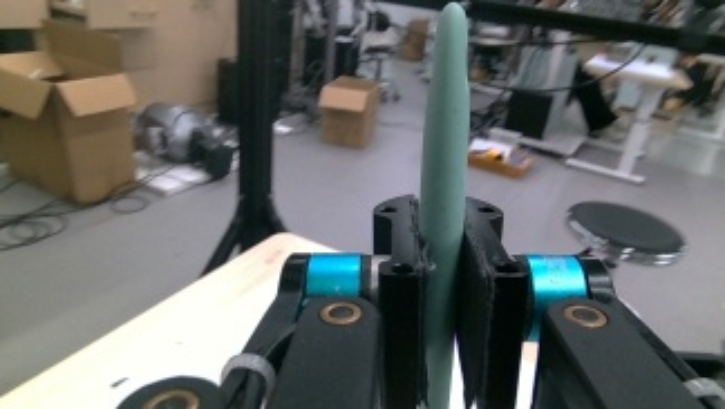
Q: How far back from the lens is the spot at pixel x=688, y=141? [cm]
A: 405.8cm
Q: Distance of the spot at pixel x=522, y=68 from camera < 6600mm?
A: yes
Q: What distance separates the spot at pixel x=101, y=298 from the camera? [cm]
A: 155.2cm
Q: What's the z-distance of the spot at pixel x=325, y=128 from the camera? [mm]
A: 3041mm
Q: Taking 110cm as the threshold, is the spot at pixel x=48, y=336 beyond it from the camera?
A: yes
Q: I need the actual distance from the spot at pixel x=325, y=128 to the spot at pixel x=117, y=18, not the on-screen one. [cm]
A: 122.4cm
